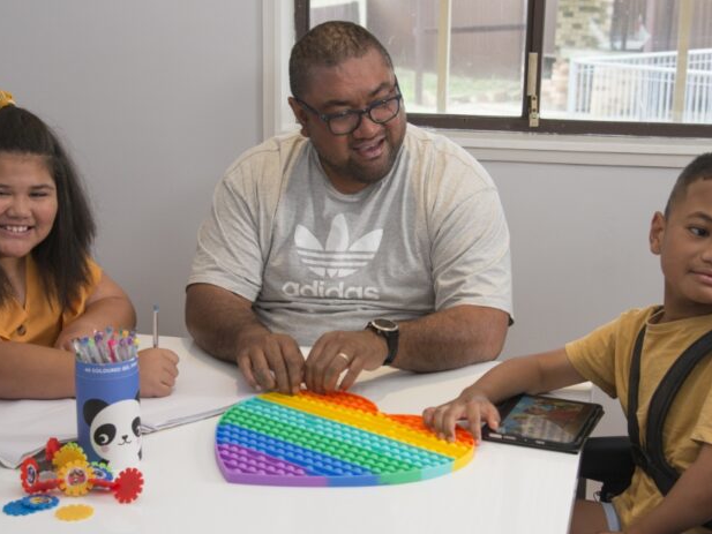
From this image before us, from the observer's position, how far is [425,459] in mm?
1299

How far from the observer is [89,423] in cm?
125

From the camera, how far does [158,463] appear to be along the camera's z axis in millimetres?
1316

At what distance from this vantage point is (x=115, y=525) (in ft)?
3.76

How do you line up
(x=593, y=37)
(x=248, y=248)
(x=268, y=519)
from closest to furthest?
1. (x=268, y=519)
2. (x=248, y=248)
3. (x=593, y=37)

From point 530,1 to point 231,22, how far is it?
77cm

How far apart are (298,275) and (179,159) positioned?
907 mm

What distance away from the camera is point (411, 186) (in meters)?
2.01

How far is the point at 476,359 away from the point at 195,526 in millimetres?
757

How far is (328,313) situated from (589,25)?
3.67 ft

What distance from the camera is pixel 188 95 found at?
2719 millimetres

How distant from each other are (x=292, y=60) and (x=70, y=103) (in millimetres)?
1011

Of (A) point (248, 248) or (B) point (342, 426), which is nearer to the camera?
(B) point (342, 426)

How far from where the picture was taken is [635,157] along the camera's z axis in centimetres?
249

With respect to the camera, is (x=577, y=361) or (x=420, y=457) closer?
(x=420, y=457)

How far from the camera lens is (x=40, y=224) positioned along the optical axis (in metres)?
1.76

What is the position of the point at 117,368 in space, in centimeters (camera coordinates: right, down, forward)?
(-29, 12, 122)

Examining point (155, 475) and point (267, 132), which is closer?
point (155, 475)

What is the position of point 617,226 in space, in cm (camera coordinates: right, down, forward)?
(66, -10, 253)

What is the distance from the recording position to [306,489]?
124cm

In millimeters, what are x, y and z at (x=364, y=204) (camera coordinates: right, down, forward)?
(16, -124, 2012)

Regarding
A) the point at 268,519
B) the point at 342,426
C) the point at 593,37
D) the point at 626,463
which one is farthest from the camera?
the point at 593,37

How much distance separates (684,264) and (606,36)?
1215 millimetres
